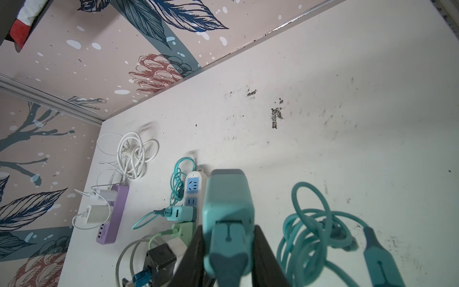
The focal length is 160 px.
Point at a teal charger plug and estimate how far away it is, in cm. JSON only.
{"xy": [228, 210], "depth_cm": 7.5}
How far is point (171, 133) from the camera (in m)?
0.51
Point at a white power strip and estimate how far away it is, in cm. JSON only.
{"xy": [196, 177], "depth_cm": 37.3}
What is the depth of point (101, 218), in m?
0.46
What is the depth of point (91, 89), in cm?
65.5
